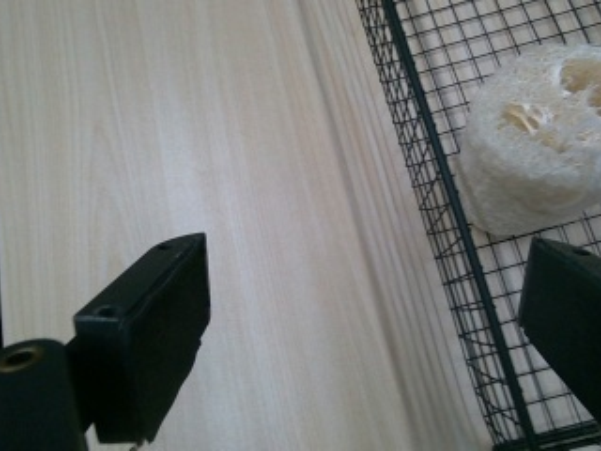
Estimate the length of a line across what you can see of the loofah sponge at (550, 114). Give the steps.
Real size ≈ 6.2 cm
Opposite edges: (526, 52), (587, 205)
Size in pixels = √((587 − 526)² + (205 − 52)²) = 165 px
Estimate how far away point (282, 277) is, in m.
0.22
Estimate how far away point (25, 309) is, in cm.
23.1
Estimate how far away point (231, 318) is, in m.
0.22
